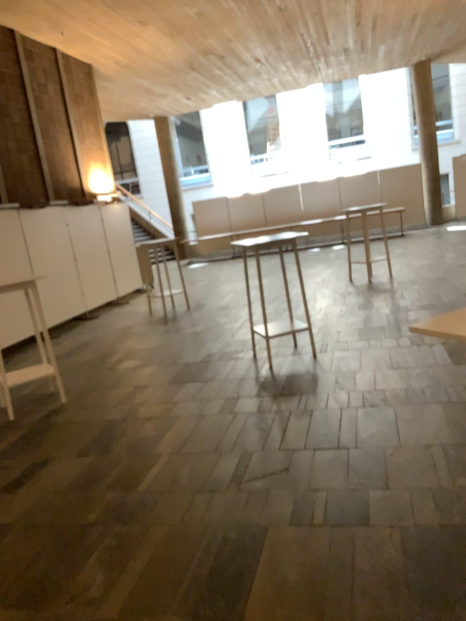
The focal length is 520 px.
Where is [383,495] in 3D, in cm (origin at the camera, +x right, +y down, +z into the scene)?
(76, 96, 263)

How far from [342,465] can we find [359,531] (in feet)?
2.04

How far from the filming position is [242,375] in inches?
188

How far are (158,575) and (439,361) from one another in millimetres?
3033

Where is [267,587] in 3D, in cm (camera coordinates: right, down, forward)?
(14, 115, 212)

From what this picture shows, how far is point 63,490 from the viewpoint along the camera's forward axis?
3201mm

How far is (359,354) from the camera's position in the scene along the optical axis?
4.82 meters

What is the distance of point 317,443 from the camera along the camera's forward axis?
3.30 metres

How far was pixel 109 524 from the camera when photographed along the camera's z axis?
2.76m

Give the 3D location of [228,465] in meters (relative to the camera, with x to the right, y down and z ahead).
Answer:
(-0.02, 0.99, 3.18)

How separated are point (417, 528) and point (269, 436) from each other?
1.31 meters

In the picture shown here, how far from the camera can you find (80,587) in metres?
2.30

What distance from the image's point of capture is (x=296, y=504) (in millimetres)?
2656

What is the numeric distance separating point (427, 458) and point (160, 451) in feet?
5.55

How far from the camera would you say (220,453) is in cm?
336

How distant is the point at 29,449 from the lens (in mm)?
3889
